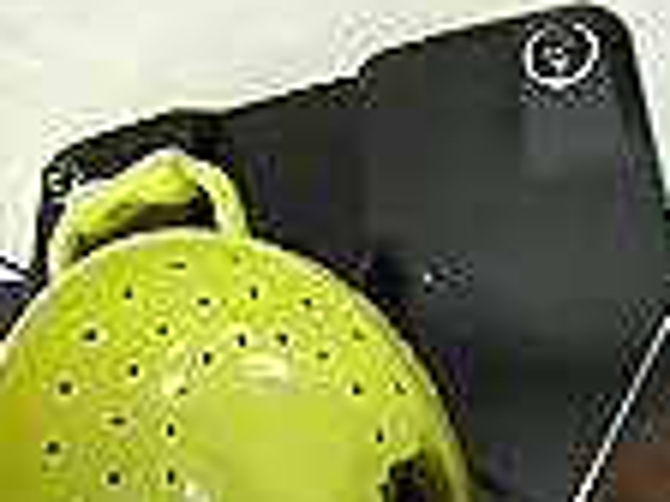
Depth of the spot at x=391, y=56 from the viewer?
approx. 0.481 meters
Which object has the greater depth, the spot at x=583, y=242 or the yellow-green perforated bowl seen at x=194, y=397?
the spot at x=583, y=242
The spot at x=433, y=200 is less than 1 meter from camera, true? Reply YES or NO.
YES
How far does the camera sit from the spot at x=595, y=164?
approx. 0.398 meters
